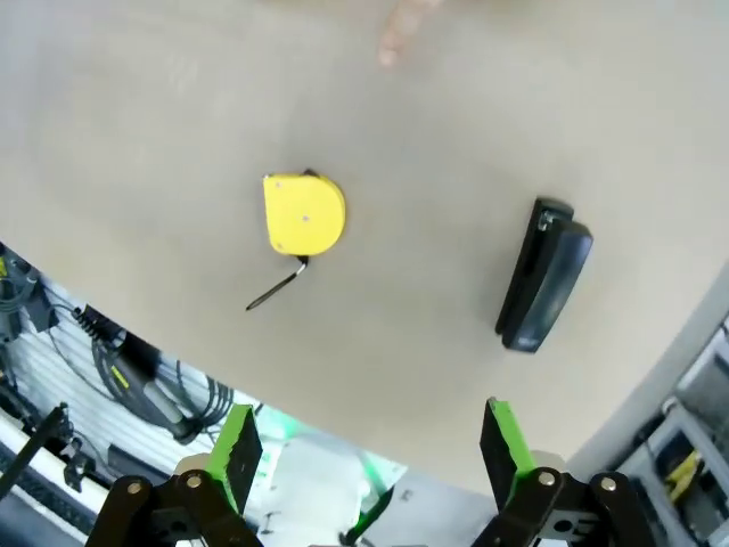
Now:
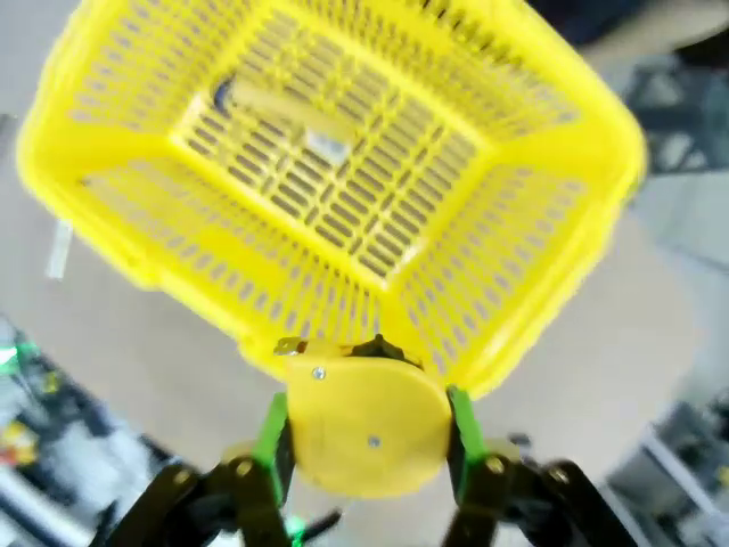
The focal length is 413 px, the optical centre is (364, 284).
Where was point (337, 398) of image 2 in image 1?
moved
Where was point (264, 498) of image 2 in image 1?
on the gripper
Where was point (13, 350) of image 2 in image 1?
out of view
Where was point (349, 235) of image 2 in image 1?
out of view
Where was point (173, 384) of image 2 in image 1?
[56, 185]
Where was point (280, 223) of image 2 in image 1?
out of view
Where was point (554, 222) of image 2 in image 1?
out of view
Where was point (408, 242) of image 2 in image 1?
out of view
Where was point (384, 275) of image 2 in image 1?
out of view
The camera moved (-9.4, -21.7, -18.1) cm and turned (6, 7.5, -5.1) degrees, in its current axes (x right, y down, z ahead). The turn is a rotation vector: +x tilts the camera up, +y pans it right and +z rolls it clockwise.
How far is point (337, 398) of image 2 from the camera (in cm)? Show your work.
Match in image 1: it moved, so can't triangulate
Estimated depth ≈ 11.6 cm
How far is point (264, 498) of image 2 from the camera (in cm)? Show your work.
Match in image 1: it moves with the camera, so can't triangulate
Estimated depth ≈ 8.4 cm
